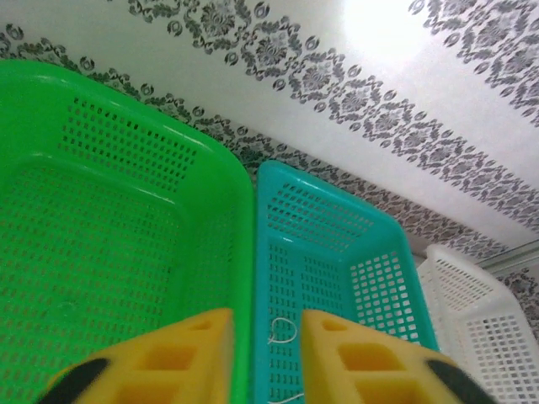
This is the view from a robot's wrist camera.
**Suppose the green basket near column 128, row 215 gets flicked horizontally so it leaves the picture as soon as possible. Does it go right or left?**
left

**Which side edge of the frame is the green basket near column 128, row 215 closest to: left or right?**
left

